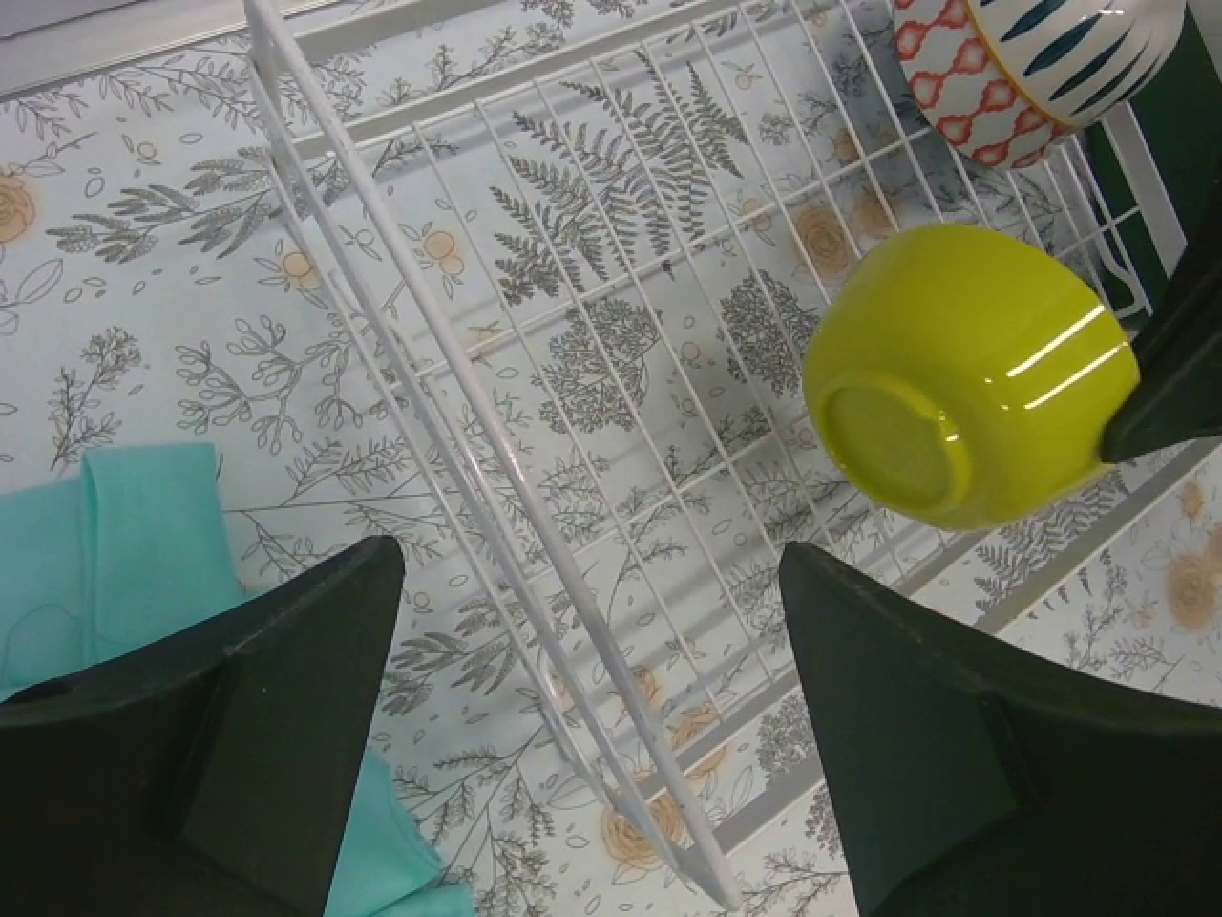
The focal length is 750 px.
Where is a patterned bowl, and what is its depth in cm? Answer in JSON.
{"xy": [1007, 75], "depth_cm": 31.7}
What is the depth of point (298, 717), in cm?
10.0
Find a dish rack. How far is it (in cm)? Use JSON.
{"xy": [684, 48], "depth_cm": 36.3}
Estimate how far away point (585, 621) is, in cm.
17.8
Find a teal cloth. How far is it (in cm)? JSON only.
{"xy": [117, 562], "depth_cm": 24.1}
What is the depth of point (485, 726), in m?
0.31
